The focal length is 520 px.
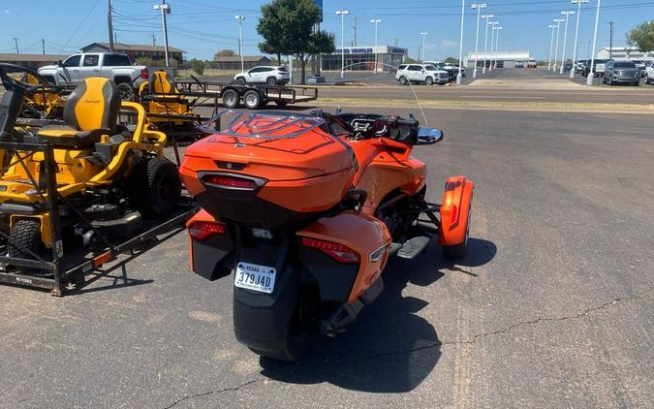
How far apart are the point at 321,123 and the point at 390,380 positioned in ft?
5.06

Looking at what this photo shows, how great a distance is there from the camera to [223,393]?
9.47ft

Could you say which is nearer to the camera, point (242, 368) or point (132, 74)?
point (242, 368)

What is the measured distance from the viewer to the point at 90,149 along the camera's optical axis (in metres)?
5.37

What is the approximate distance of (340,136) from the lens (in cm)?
425

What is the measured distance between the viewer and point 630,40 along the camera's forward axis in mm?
76500

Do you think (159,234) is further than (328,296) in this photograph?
Yes

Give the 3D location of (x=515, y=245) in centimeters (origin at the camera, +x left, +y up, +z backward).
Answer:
(-194, -42, -529)

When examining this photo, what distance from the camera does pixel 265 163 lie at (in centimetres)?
248

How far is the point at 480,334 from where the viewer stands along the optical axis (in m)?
3.50

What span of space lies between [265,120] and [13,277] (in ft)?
8.89

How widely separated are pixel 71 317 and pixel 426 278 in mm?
2829

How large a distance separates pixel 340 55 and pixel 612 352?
73.1 meters

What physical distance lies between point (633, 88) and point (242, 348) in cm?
3828

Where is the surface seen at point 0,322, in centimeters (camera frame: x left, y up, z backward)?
(234, -84, -370)

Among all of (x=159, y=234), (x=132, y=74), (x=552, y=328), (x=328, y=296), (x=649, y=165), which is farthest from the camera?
(x=132, y=74)

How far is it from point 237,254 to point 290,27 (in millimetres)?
37984

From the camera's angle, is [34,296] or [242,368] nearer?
[242,368]

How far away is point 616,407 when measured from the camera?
2725mm

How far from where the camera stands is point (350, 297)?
2820 millimetres

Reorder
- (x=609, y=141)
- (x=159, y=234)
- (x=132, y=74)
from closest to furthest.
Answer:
(x=159, y=234) → (x=609, y=141) → (x=132, y=74)

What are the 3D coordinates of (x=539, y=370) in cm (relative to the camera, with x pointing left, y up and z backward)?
(-126, -99, -306)

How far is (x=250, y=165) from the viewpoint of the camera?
2.51 metres
